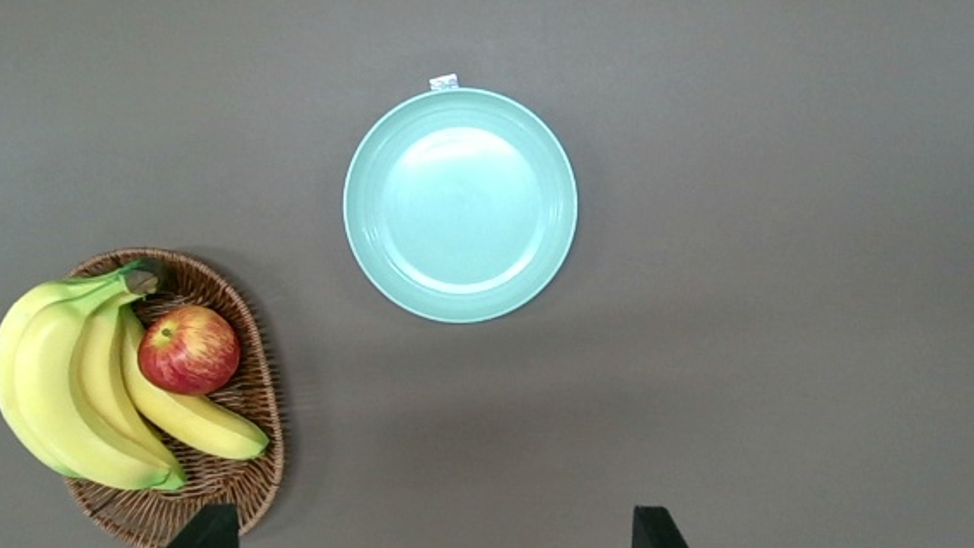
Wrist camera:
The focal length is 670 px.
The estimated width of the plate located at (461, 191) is twenty centimetres.
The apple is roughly seven centimetres across.
